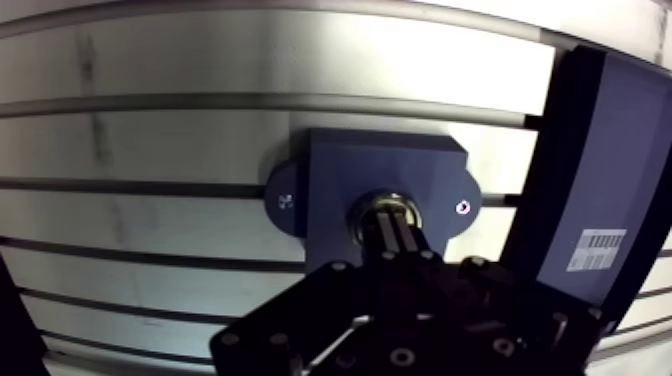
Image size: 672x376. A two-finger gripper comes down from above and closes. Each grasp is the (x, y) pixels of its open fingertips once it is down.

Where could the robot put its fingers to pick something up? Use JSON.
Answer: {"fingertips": [[528, 132], [580, 172]]}

